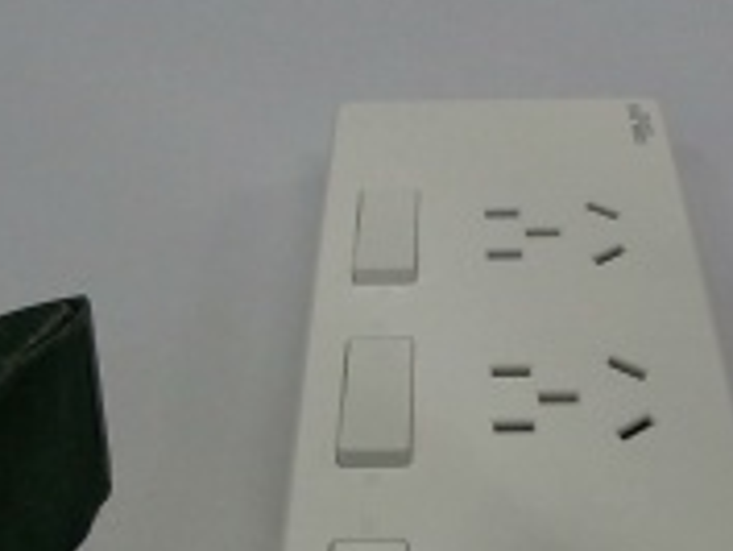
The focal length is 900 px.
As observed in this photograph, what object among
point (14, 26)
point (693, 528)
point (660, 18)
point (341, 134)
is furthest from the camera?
point (14, 26)

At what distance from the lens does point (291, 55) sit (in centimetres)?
29.3

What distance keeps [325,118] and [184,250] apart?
0.062 metres

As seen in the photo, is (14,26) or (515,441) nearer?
(515,441)

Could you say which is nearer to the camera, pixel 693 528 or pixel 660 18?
pixel 693 528

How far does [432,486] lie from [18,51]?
8.73 inches

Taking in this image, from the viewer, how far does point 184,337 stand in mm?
222

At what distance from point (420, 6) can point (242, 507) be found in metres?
0.188

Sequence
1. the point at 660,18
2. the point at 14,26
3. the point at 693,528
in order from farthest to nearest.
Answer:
the point at 14,26 > the point at 660,18 > the point at 693,528

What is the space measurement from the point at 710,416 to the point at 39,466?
0.127m

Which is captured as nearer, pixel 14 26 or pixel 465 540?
pixel 465 540

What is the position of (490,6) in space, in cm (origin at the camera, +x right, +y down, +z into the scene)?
(4.3, -9.2, 30.4)

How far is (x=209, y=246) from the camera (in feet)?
0.789

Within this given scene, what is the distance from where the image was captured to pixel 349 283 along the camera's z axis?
19.7 centimetres

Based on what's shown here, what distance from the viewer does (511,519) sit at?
0.518 feet

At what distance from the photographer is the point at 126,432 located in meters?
0.205

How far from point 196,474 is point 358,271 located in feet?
0.183

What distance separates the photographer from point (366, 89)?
0.279m

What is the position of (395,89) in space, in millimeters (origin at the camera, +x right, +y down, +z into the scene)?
(9, -58, 278)

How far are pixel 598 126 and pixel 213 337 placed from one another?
0.109 meters

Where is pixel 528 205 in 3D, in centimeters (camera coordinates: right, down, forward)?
(3.8, -1.6, 20.8)

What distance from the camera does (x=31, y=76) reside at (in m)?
0.297

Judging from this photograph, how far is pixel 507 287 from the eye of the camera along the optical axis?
0.192m
